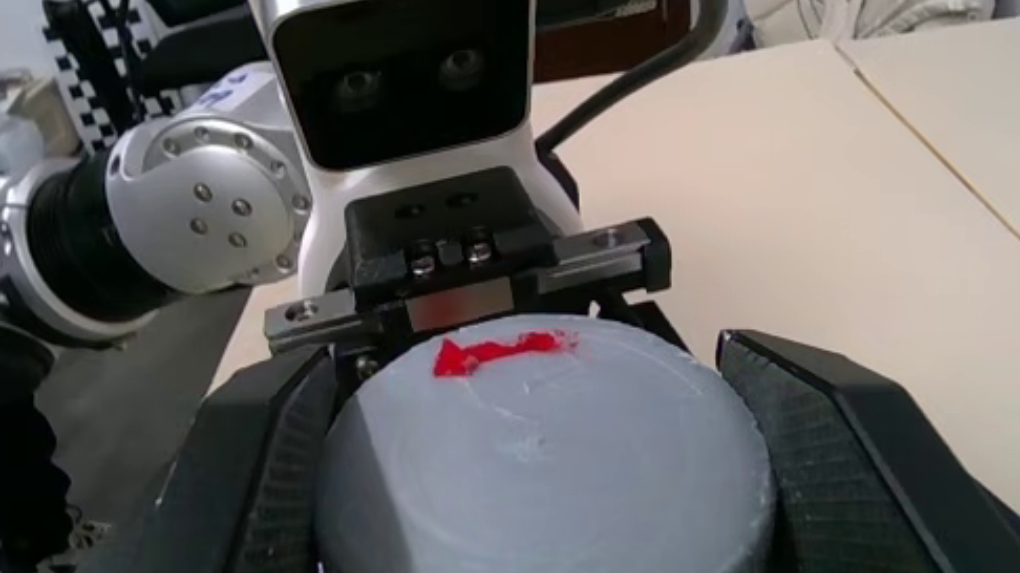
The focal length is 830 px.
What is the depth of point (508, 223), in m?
0.150
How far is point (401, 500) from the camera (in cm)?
8.1
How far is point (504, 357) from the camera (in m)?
0.096
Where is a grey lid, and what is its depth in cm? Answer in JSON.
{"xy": [542, 523], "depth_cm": 7.7}
